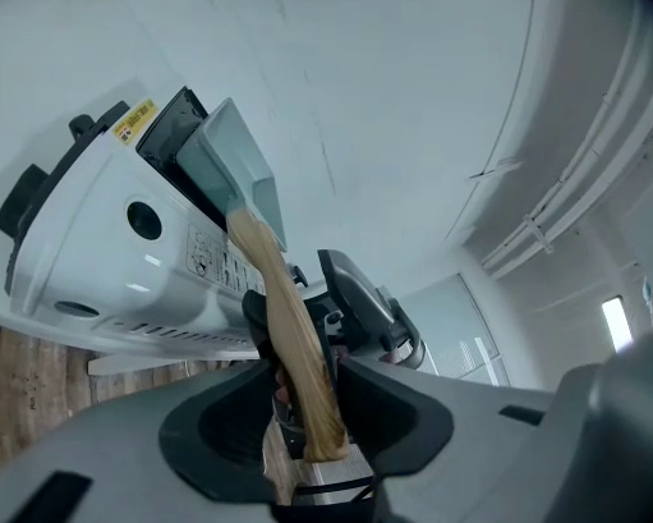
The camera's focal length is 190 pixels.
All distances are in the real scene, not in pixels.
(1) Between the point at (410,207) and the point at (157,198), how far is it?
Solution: 1.34 m
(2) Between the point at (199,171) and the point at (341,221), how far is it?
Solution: 0.99 m
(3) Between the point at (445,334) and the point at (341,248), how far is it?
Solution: 1.64 m
